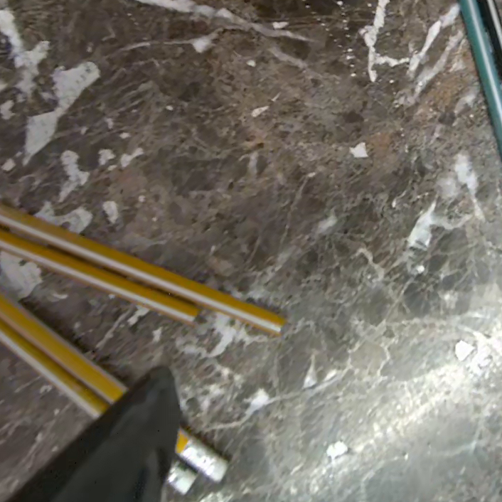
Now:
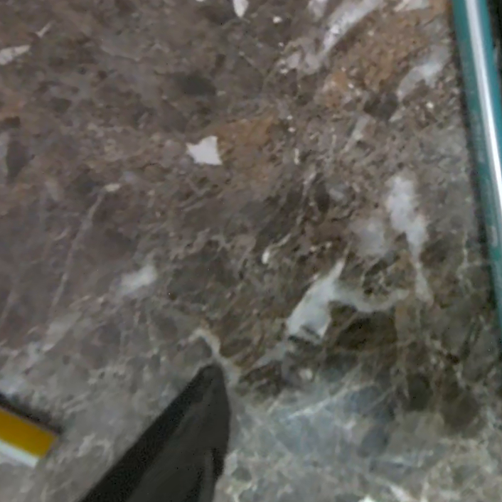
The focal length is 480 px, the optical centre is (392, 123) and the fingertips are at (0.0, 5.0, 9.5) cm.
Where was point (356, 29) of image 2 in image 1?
[431, 82]
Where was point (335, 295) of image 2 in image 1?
[432, 221]
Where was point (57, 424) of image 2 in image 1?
[283, 314]
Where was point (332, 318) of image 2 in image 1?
[432, 234]
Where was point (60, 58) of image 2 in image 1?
[283, 111]
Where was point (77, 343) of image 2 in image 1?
[294, 264]
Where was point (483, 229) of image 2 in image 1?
out of view
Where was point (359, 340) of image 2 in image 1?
[447, 245]
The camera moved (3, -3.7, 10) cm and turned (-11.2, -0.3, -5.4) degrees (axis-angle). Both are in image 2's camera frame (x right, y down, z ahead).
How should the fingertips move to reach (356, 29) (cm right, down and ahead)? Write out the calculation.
In image 1: (431, 82)
Lens distortion: small
Corrected for the turn = (431, 82) rotated by (11.2, 0.3, 5.4) degrees = (443, -11)
Shift in x = 443 - 356 = 87 px
Pixels from centre = 443 - 392 = 51 px
Depth = (focal length * move right - pixels from centre * move ahead) / shift = (480 * 3 - 51 * 10) / 87 = (1440 - 510) / 87 = 930 / 87 = 10.7 cm
Right of the camera = (x - centre x) * depth / focal length = (356 - 392) * 10.7 / 480 = -0.8 cm
Down from the camera = (y - centre y) * depth / focal length = (29 - 123) * 10.7 / 480 = -2.1 cm
Offset = (right, down, depth) - fingertips = (-0.8, -2.1, 10.7) - (0.0, 5.0, 9.5) = (-0.8, -7.1, 1.2) cm
Between the fingers? no
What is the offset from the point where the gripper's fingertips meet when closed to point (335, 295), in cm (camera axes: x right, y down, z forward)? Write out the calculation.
In image 1: (432, 221)
Lens distortion: small
Corrected for the turn = (432, 221) rotated by (11.2, 0.3, 5.4) degrees = (429, 129)
Shift in y = 129 - 295 = -166 px
Pixels from centre = 129 - 123 = 6 px
Depth = (focal length * move down - pixels from centre * move ahead) / shift = (480 * (-3.7) - 6 * 10) / (-166) = (-1776 - 60) / (-166) = -1836 / (-166) = 11.1 cm
Right of the camera ~ -1.3 cm
Down from the camera ~ 3.7 cm
Offset = (right, down, depth) - fingertips = (-1.3, 3.7, 11.1) - (0.0, 5.0, 9.5) = (-1.3, -1.3, 1.6) cm
Between the fingers? no
